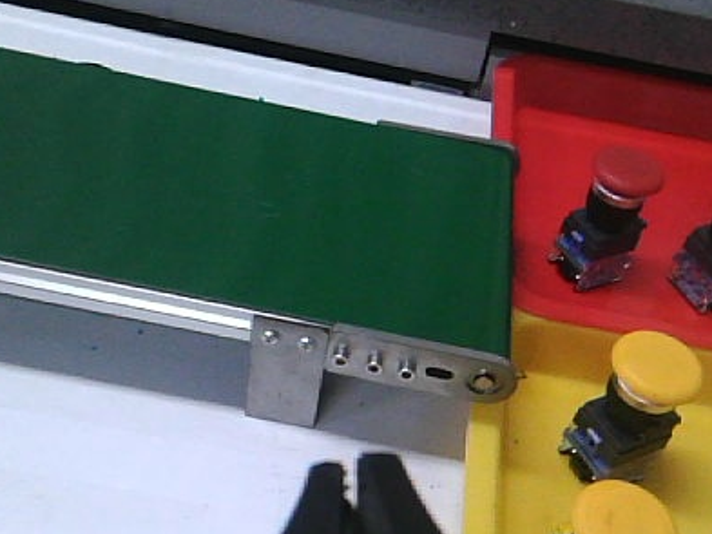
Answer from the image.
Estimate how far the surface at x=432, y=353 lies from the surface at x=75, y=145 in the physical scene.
approx. 20.2 centimeters
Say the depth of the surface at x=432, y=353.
approx. 37.0 centimeters
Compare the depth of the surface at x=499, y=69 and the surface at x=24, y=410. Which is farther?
the surface at x=499, y=69
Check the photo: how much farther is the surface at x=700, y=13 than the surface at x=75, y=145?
approx. 13.8 centimeters
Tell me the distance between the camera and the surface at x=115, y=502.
approx. 37.7 centimeters
